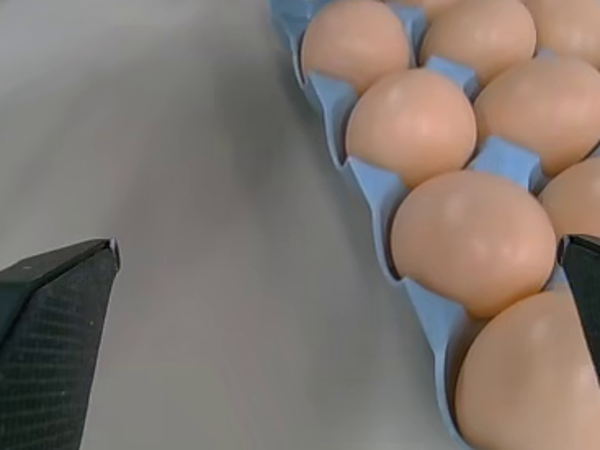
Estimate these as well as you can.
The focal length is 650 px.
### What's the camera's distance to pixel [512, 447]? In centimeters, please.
13.8 centimeters

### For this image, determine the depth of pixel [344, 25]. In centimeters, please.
22.3 centimeters

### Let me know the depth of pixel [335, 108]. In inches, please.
8.4 inches

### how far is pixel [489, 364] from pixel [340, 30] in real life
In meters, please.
0.129 meters

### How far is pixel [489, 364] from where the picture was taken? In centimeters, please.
14.6 centimeters

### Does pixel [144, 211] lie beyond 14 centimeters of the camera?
yes

